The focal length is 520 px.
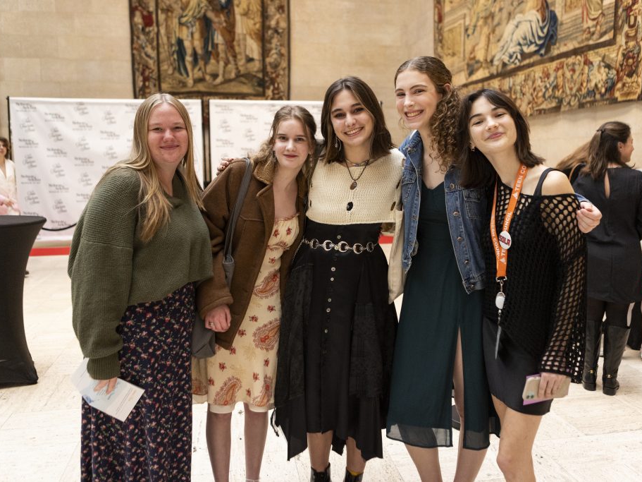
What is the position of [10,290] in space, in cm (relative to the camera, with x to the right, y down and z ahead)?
(-266, 42, 454)

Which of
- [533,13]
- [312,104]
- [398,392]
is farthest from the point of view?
[312,104]

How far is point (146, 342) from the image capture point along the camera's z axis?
2.25m

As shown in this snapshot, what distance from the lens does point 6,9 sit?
459 inches

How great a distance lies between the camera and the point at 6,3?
1165 centimetres

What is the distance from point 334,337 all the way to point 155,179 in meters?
1.16

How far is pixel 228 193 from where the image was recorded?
2.66 metres

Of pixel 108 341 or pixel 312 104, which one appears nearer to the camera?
pixel 108 341

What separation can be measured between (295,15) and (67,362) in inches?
410

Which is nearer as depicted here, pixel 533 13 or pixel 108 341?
pixel 108 341

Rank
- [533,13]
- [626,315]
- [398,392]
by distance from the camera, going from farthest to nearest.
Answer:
1. [533,13]
2. [626,315]
3. [398,392]

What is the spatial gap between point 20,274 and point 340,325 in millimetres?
3367

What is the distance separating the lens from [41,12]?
38.8 feet

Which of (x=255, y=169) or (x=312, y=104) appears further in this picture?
(x=312, y=104)

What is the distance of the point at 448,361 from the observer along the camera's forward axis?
98.1 inches

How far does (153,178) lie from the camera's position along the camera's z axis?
223cm

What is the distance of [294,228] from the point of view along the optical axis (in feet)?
8.95

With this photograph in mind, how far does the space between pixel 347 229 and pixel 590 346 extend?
3166 mm

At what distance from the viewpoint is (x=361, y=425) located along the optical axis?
271 centimetres

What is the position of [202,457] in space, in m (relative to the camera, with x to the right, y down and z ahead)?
(-0.82, 1.51, 3.67)

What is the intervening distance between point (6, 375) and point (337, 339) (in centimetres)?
360

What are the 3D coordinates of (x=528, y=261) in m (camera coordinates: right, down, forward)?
(0.83, 0.08, 2.09)

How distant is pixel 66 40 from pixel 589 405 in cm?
1252
